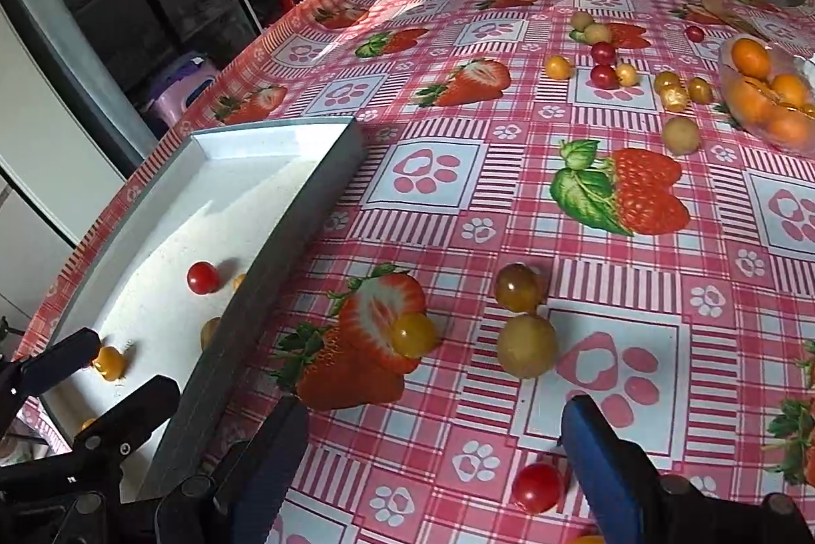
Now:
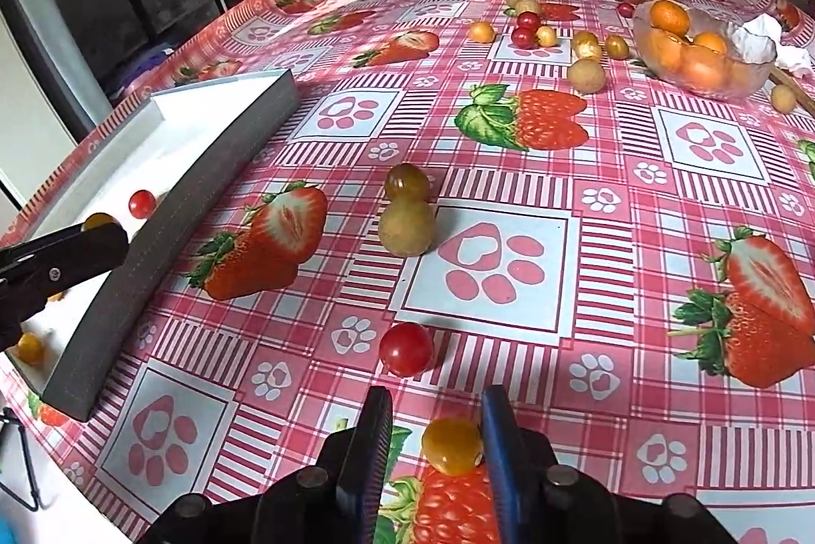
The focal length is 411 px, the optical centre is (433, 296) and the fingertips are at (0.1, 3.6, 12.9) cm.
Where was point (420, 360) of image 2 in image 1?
[553, 501]
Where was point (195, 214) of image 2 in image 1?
[269, 298]
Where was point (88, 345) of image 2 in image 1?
[175, 451]
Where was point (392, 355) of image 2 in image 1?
[526, 497]
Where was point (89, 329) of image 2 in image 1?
[175, 436]
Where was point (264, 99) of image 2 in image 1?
[332, 155]
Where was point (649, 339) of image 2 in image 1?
[746, 456]
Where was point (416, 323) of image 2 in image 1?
[540, 452]
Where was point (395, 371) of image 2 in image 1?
[525, 507]
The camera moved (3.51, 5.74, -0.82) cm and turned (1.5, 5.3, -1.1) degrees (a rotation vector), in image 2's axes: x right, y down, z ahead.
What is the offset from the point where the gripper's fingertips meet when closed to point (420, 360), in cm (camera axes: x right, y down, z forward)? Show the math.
In image 1: (553, 501)
Lens distortion: too large to triangulate
Depth by eye ≈ 14.3 cm
Right of the camera = (x - centre x) * depth / focal length = (420 - 433) * 14.3 / 411 = -0.5 cm
Down from the camera = (y - centre y) * depth / focal length = (360 - 296) * 14.3 / 411 = 2.2 cm
From the fingertips = (right, down, depth) - fingertips = (-0.5, 2.2, 14.3) - (0.1, 3.6, 12.9) = (-0.6, -1.4, 1.4) cm
Between the fingers? no
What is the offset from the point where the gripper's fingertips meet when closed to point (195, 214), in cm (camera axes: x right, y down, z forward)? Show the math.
In image 1: (269, 298)
Lens distortion: too large to triangulate
Depth by eye ≈ 22.4 cm
Right of the camera ≈ -15.0 cm
Down from the camera ≈ -5.2 cm
From the fingertips = (right, down, depth) - fingertips = (-15.0, -5.2, 22.4) - (0.1, 3.6, 12.9) = (-15.1, -8.8, 9.5) cm
Between the fingers? no
